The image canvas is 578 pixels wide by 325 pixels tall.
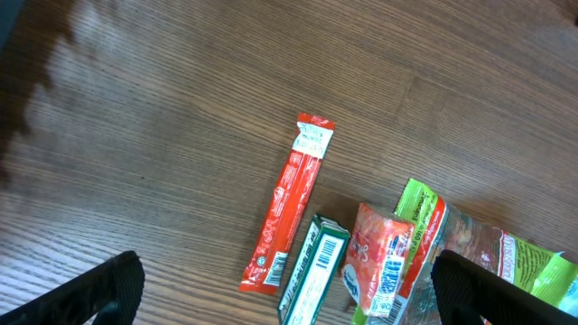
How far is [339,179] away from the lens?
25.4 cm

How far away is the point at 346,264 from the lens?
0.249m

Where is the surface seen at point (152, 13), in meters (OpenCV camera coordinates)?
(-0.100, -0.109, 0.212)

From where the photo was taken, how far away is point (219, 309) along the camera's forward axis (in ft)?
0.817

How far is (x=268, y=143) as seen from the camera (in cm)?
23.9

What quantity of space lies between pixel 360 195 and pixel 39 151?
0.252m

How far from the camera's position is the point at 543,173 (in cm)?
29.4

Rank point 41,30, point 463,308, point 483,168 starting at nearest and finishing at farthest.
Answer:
1. point 463,308
2. point 41,30
3. point 483,168

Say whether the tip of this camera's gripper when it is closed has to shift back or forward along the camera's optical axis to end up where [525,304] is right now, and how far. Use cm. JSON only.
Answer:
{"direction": "back", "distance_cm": 3.4}

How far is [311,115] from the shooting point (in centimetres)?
24.2

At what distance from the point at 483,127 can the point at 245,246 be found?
0.806 ft

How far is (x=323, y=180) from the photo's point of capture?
0.825 feet

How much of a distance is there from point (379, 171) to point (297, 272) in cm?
11.2

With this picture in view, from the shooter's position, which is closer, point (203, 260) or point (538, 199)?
point (203, 260)

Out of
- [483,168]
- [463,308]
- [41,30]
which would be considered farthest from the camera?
[483,168]

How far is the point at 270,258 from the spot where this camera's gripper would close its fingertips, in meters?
0.152

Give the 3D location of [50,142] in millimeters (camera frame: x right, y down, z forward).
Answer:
(-174, -15, 211)

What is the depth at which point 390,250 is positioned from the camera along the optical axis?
21.1cm

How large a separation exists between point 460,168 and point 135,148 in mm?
284

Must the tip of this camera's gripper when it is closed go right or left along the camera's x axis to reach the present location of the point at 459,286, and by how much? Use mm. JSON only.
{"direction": "right", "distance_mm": 49}

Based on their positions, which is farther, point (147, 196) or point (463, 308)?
point (147, 196)

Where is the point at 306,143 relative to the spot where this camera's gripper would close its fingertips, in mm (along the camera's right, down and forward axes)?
(14, -49, 139)

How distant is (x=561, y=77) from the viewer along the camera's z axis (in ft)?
0.932

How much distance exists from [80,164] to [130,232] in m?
0.063

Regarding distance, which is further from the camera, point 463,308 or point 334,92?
point 334,92

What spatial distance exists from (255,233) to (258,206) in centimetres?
2.3

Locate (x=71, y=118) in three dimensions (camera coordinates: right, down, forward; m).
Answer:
(-0.159, -0.033, 0.211)
